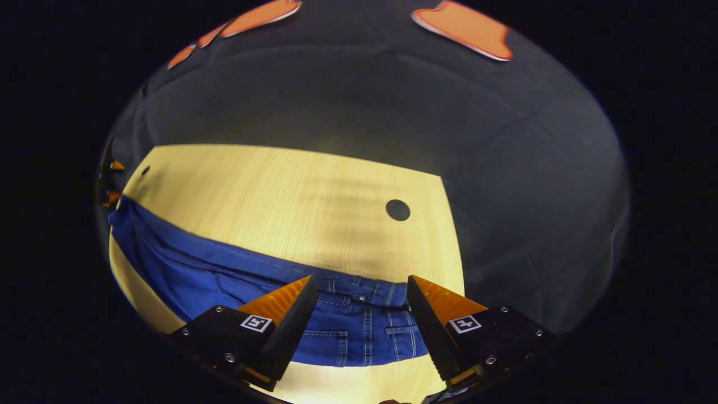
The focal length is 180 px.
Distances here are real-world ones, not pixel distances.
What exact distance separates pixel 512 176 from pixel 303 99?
0.47 m

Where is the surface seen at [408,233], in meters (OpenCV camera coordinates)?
(0.090, 0.057, 0.320)

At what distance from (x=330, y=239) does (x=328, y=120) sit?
0.849 ft

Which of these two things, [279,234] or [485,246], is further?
[485,246]

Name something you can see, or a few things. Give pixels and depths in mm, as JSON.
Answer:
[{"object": "waist", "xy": [364, 297], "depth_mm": 237}]

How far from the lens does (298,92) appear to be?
0.826 ft

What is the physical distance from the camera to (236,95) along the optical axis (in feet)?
0.77

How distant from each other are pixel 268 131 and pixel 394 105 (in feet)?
0.93

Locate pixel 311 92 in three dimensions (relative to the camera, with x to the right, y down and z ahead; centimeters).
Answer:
(-8.7, -23.2, 25.5)

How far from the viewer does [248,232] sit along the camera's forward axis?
264 mm

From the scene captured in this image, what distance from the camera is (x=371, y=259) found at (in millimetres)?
283

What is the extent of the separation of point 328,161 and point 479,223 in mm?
439

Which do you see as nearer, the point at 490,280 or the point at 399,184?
the point at 399,184

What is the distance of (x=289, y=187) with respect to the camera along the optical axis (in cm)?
33.2

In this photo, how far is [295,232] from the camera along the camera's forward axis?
0.28m

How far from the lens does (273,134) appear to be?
1.165 ft

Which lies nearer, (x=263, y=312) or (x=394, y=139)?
(x=263, y=312)

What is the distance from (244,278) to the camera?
0.21 metres
